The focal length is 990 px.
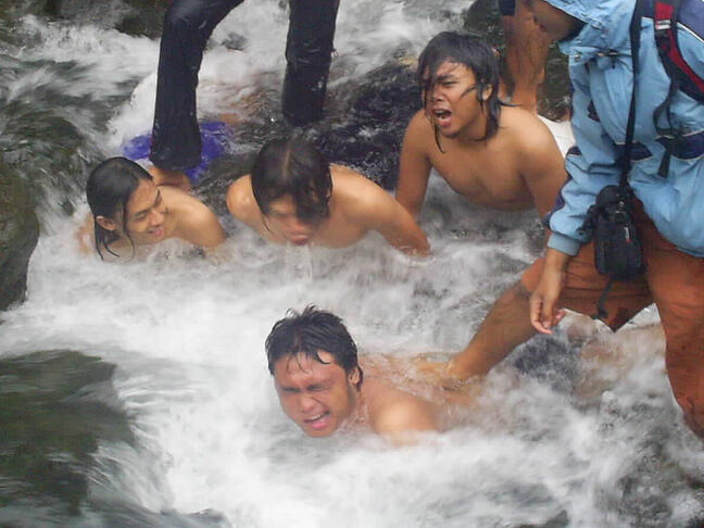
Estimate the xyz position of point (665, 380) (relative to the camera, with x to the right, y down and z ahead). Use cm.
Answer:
(129, 48, 411)

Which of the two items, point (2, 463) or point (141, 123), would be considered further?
point (141, 123)

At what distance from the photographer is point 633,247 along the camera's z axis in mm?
2921

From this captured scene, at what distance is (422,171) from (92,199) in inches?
59.4

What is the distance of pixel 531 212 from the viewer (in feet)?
16.0

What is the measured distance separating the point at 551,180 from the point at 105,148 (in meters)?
2.69

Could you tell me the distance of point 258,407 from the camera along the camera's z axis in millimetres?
4184

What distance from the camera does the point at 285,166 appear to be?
4030 mm

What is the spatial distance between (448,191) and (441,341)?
90 cm

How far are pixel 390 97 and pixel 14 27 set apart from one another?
2820 mm

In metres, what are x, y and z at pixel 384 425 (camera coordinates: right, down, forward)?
(0.12, 0.63, 3.89)

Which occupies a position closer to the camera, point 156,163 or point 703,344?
point 703,344

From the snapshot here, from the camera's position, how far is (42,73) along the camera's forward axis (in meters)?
6.35

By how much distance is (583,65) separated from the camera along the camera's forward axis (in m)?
2.70

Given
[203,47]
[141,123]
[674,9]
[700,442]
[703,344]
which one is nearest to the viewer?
[674,9]

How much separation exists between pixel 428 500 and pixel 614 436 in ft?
2.59

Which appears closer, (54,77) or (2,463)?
(2,463)

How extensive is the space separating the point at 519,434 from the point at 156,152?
2.25 meters

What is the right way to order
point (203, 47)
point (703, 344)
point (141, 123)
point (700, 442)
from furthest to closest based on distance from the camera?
1. point (141, 123)
2. point (203, 47)
3. point (700, 442)
4. point (703, 344)

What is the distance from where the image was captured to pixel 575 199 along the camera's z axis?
3.07 meters

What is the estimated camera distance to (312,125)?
5552mm

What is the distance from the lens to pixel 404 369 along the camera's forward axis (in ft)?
13.8

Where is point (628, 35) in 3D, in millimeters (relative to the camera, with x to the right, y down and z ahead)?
(707, -585, 2505)
